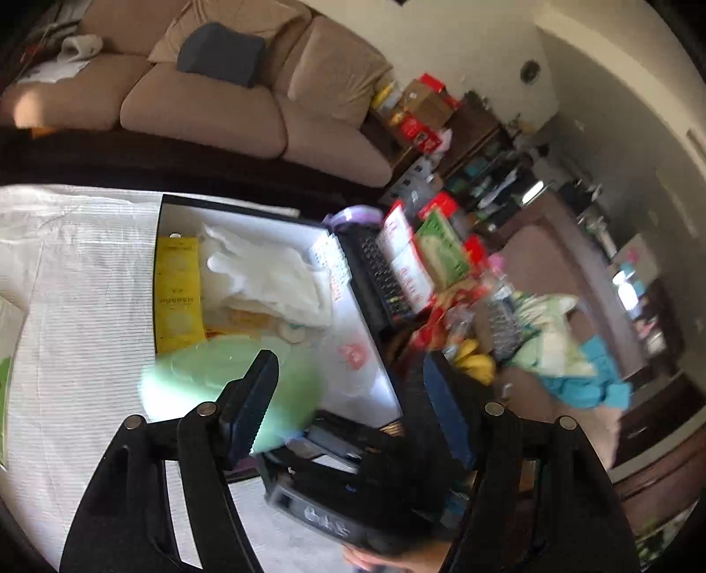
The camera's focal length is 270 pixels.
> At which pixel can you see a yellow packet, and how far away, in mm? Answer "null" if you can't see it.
(177,291), 262 mm
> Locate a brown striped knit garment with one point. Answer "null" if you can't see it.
null
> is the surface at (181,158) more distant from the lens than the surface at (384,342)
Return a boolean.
true
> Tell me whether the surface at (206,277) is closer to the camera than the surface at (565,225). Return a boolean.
true
